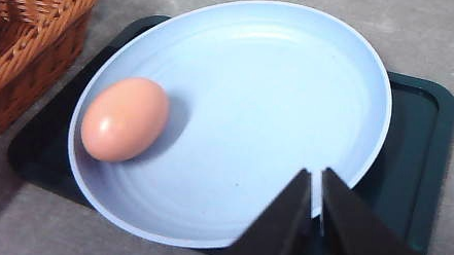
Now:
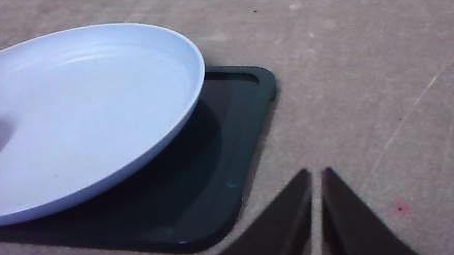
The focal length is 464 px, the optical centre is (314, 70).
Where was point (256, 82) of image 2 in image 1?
[435, 105]
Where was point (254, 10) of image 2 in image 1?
out of view
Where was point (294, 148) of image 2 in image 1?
out of view
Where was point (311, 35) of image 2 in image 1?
out of view
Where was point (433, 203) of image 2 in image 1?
out of view
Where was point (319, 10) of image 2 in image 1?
out of view
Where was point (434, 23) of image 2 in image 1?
out of view
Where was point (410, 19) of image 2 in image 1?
out of view
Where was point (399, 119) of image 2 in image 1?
out of view
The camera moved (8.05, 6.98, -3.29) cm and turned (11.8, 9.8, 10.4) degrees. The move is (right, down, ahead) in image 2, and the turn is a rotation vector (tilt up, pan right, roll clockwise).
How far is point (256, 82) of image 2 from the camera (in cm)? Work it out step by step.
In image 1: (435, 105)
Lens distortion: small
Corrected for the turn = (435, 105) rotated by (-11.8, -9.8, -10.4) degrees = (369, 185)
Shift in x = 369 - 256 = 113 px
Pixels from centre = 369 - 314 = 55 px
Depth = (focal length * move right - pixels from centre * move ahead) / shift = (464 * 8.05 - 55 * (-3.29)) / 113 = (3735.2 - (-180.95)) / 113 = 3916.15 / 113 = 34.7 cm
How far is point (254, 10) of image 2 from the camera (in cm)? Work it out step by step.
In image 1: out of view, so can't triangulate
Estimated depth: about 47.0 cm
